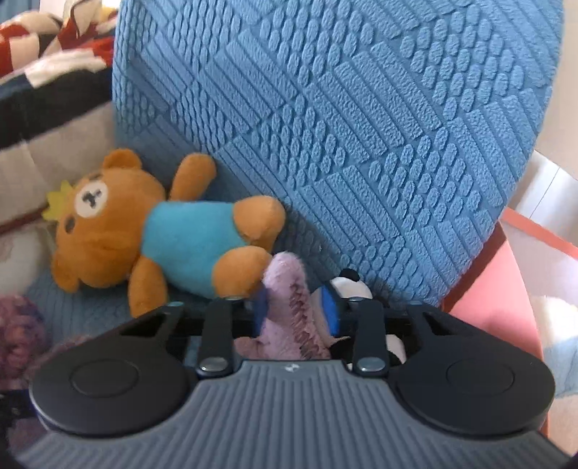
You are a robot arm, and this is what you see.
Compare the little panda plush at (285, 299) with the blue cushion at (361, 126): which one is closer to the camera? The closer one is the little panda plush.
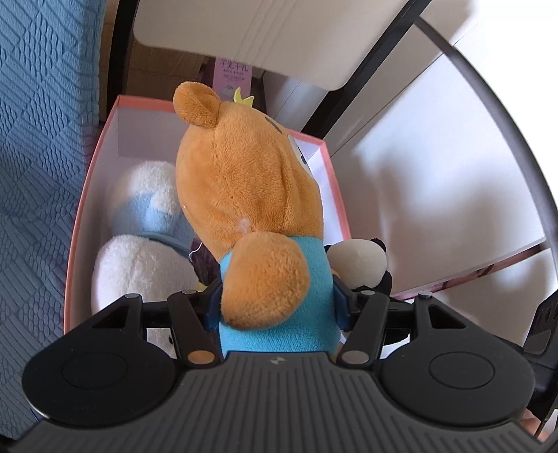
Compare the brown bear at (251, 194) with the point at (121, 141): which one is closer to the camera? The closer one is the brown bear at (251, 194).
